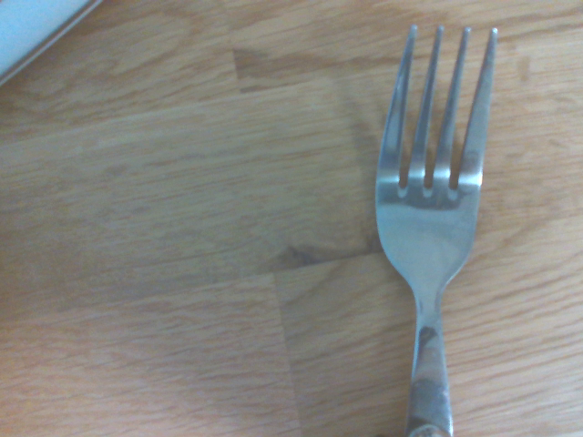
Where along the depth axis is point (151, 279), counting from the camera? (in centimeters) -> 15 centimeters
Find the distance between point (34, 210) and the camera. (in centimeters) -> 15 centimeters
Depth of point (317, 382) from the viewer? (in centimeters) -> 15 centimeters
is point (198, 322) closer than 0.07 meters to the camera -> no
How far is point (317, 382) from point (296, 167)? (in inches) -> 2 inches
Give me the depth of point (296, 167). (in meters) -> 0.15 meters
